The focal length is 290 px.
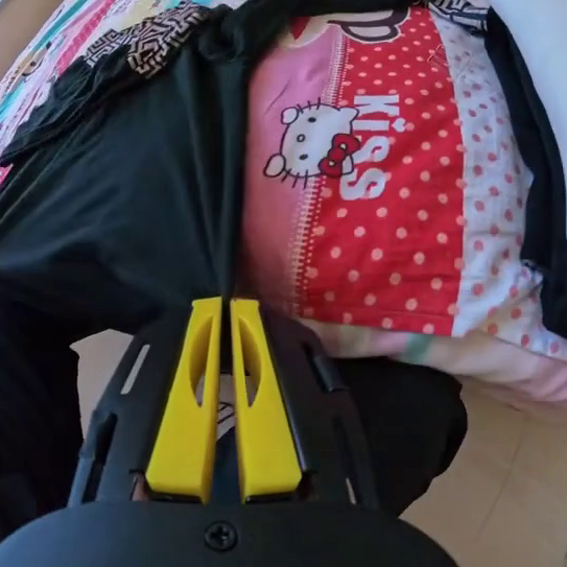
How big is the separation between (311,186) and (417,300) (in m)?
0.108

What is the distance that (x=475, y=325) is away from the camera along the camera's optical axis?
17.2 cm

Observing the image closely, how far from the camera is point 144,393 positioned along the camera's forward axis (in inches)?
2.73

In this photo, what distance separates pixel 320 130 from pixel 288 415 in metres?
0.222

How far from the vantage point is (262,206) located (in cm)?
21.8

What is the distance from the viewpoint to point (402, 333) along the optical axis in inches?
7.64

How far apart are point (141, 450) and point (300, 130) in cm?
24.5

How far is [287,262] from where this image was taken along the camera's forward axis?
0.685 feet

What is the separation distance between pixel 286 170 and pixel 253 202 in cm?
3.6

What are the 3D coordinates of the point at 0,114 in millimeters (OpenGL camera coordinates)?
(-796, 545, -511)

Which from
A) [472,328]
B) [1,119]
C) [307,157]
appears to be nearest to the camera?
[472,328]

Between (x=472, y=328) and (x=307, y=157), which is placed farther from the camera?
(x=307, y=157)

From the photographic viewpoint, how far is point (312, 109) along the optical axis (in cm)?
23.3

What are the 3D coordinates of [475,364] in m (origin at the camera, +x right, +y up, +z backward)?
(0.140, -0.053, -0.184)

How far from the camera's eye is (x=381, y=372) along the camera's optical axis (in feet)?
0.666

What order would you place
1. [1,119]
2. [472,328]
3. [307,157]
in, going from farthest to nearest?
1. [1,119]
2. [307,157]
3. [472,328]

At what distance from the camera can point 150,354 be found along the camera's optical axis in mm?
82

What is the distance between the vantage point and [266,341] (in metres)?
0.096

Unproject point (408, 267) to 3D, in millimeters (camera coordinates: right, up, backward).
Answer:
(84, 11, -189)

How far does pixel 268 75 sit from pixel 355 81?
89 mm

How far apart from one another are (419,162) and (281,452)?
0.708 ft

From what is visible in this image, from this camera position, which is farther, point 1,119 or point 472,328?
point 1,119
